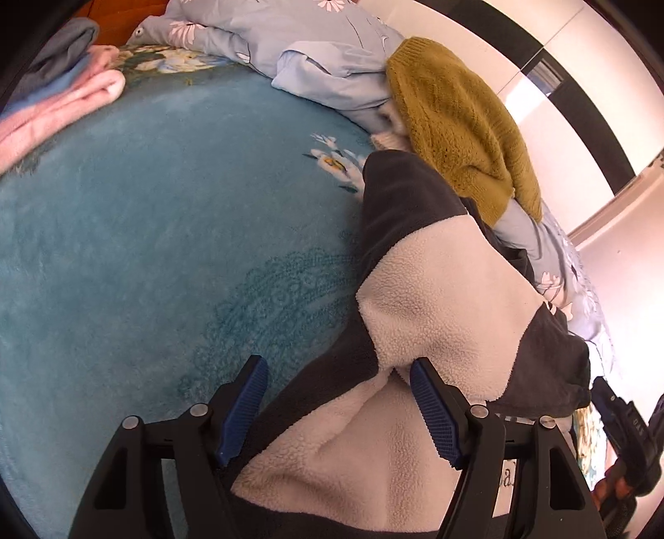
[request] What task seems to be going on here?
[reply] Folding clothes on a bed
[request] The surface at 384,272 — depth?
[reply] roughly 123 millimetres
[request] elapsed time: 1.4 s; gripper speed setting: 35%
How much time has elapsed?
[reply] The elapsed time is 1.4 s.
[request] how much further is the mustard knit sweater located at 452,120 than the teal bed blanket located at 166,216 from the cam
[reply] roughly 140 millimetres
[request] Which of the two, the surface at 203,399 or the surface at 284,133, is further from the camera?
[reply] the surface at 284,133
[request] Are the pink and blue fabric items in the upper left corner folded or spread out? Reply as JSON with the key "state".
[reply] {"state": "folded"}
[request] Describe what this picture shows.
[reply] A black gripper is held over a black and cream fleece garment on a teal floral bed cover, with a mustard knit item, light blue floral bedding and a small stack of folded fabric nearby.
